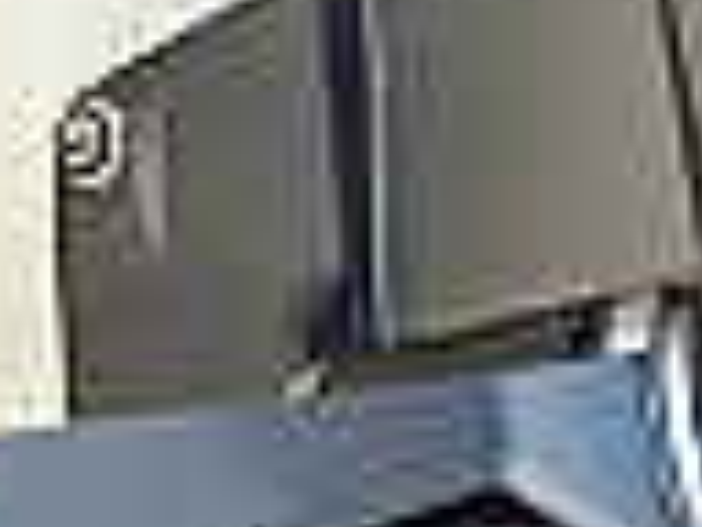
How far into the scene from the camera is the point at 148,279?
608 millimetres

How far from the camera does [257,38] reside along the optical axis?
590mm

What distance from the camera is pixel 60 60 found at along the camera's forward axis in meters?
1.068

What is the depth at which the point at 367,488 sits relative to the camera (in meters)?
0.216

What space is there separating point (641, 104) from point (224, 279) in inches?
9.76

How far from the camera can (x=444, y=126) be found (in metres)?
0.550

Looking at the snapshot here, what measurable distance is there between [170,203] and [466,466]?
397 mm

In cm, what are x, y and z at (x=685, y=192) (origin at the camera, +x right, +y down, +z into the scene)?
(15.3, -3.2, 44.9)

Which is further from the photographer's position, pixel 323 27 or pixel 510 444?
pixel 323 27

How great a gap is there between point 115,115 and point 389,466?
1.492 ft

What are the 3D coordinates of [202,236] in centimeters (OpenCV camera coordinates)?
(-8.6, -1.5, 58.9)

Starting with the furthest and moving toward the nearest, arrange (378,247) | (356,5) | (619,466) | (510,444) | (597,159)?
(356,5) > (378,247) > (597,159) > (619,466) > (510,444)

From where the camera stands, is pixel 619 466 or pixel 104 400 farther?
pixel 104 400

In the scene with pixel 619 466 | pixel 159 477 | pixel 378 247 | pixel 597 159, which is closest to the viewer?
pixel 159 477

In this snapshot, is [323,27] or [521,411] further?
[323,27]

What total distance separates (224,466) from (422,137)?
0.395 m

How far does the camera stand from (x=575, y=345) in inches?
14.16

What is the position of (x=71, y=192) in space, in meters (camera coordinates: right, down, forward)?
(-0.179, -0.045, 0.653)

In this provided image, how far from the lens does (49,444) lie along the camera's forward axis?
0.529 feet

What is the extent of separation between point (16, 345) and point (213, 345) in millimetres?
633

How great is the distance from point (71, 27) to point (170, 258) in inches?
21.59

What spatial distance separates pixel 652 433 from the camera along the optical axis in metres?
0.328

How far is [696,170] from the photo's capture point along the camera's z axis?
429mm
